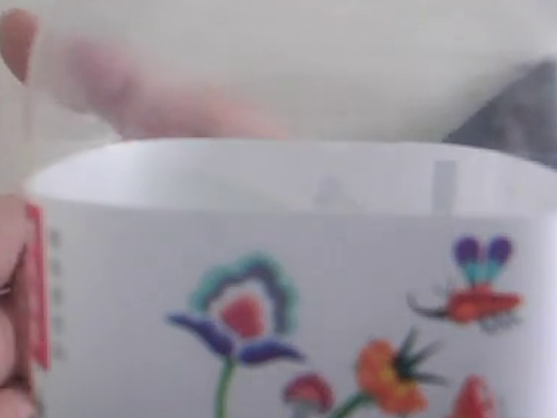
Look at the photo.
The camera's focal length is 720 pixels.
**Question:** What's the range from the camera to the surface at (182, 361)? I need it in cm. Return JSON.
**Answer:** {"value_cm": 7}

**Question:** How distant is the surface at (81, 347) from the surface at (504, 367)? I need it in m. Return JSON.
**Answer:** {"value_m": 0.04}

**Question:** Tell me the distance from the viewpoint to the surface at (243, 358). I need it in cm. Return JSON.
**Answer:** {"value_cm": 7}

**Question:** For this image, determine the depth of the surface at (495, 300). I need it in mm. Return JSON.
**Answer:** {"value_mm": 68}

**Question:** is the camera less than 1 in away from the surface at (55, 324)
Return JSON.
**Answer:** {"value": false}

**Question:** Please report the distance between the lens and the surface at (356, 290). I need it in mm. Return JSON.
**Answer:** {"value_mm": 66}

